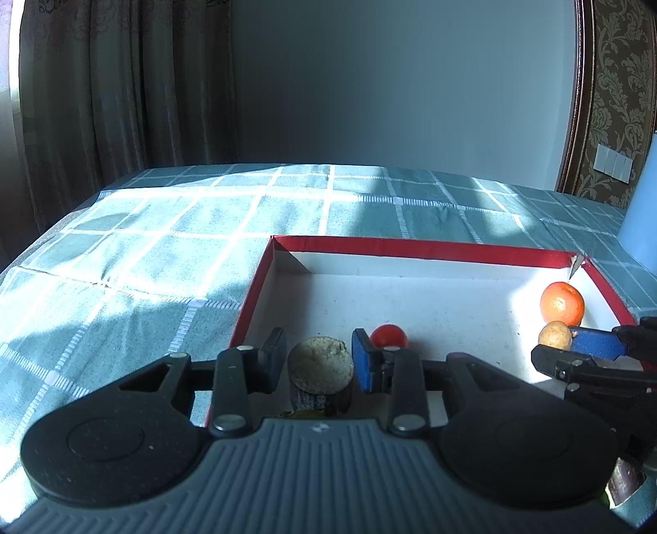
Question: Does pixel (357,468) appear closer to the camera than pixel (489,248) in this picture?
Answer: Yes

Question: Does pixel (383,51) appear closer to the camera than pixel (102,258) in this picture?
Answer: No

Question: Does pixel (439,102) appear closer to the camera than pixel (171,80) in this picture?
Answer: No

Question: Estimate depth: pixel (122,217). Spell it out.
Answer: Thirty-six centimetres

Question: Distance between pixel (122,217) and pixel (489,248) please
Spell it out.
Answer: Forty-four centimetres

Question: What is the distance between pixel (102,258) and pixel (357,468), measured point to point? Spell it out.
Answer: Thirty-four centimetres

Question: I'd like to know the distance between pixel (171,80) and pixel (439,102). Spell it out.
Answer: Eighty-six centimetres

